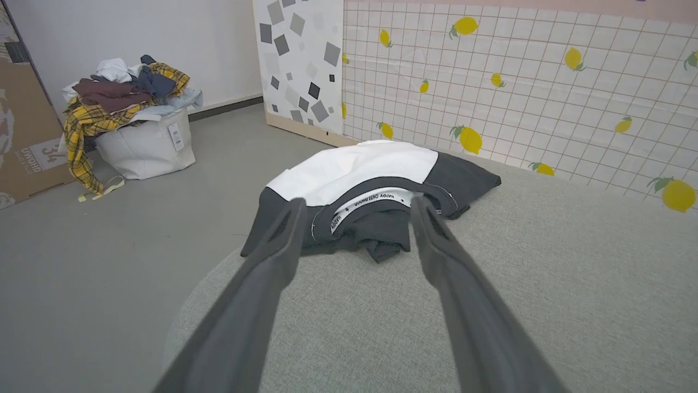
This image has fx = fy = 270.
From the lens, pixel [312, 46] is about 116 centimeters away.
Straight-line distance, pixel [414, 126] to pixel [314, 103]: 52 centimeters.
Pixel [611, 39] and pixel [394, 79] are 63 centimeters apart.
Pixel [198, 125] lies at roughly 167 centimeters from the camera.
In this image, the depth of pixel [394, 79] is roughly 103 centimeters.
